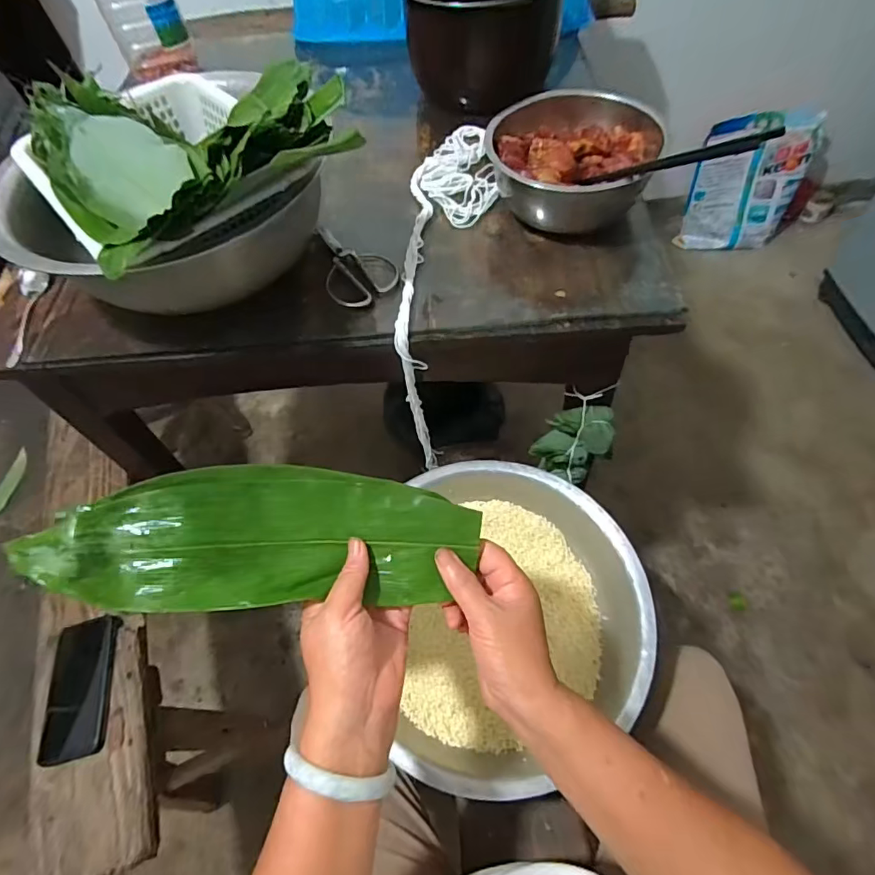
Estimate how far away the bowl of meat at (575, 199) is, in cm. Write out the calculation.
Edges: (484, 147), (663, 147)
Physical size across the view ≈ 20.7 cm
Apparent size = 663 - 484 = 179 px
Focal length ≈ 500 px
Distance from the camera = focal length * physical size / apparent size = 500 * 20.7 / 179 = 57.8 cm
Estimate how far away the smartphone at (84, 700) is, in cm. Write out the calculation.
Edges: (91, 619), (67, 763)
Physical size across the view ≈ 18.5 cm
Apparent size = sqrt((91 - 67)^2 + (763 - 619)^2) = 146 px
Distance from the camera = focal length * physical size / apparent size = 500 * 18.5 / 146 = 63.4 cm
